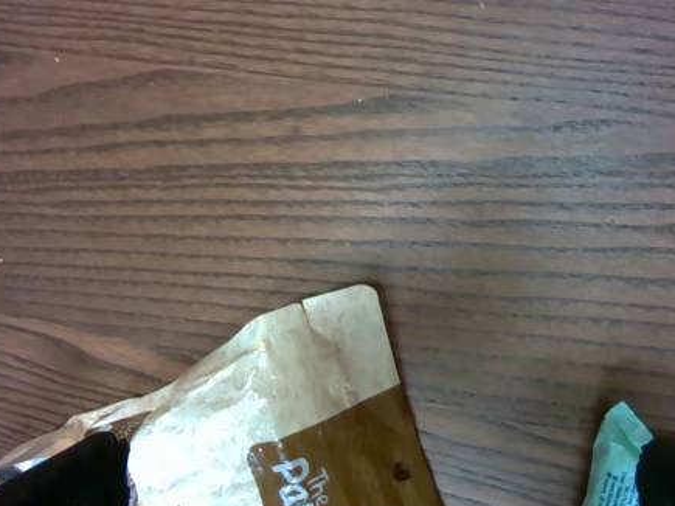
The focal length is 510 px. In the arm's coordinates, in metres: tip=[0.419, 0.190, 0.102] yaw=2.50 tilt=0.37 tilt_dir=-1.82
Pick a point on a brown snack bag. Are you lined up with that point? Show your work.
Brown snack bag: at (280, 471)
Going straight down, the gripper lands at: (437, 341)
Offset right in the image ~ -0.054 m
Offset up in the image ~ -0.043 m
Image right, in the arm's axes = (cos(yaw), sin(yaw)) = (cos(2.50), sin(2.50)) = (-0.801, 0.598)
Image up, in the arm's axes = (-sin(yaw), cos(yaw)) = (-0.598, -0.801)
Move = offset right * image right + offset up * image up = -0.054 * (-0.801, 0.598) + (-0.043) * (-0.598, -0.801) = (0.069, 0.002) m
Target = tip + move = (0.419, 0.190) + (0.069, 0.002) = (0.488, 0.192) m
Distance to move = sqrt(0.069**2 + 0.002**2) = 0.069 m
Lined up (within 0.02 m)? 0.069 >= 0.02, so no
